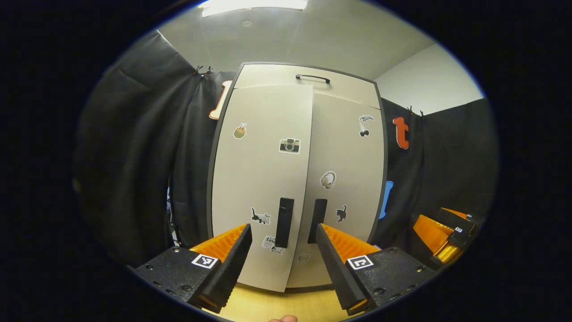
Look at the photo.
Q: What's the distance to the slim bar handle at <313, 78> from the camera position, in centimeters?
A: Around 36.2 centimeters.
Q: Can you tell if the surface at <380, 84> is more than 300 centimeters away from the camera?
A: No.
Q: From the surface at <338, 170>, how far is the slim bar handle at <313, 78>, in centimeters?
A: Around 31.9 centimeters.
Q: Does the gap between the lens and the surface at <172, 188> exceed 100 centimeters?
A: No.
Q: What's the depth to the surface at <203, 185>, in centimeters?
A: Around 62.8 centimeters.
